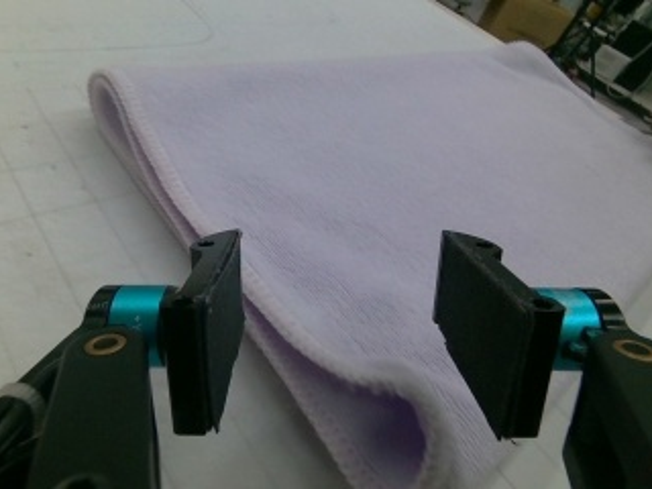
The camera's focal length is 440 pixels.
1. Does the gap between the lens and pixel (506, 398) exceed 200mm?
No
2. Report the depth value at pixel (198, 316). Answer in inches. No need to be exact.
3in
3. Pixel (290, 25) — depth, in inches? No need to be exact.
13in
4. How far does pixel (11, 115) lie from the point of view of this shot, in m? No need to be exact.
0.16m
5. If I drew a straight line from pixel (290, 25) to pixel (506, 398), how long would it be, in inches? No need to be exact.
12in
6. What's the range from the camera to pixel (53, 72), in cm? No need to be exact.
19cm
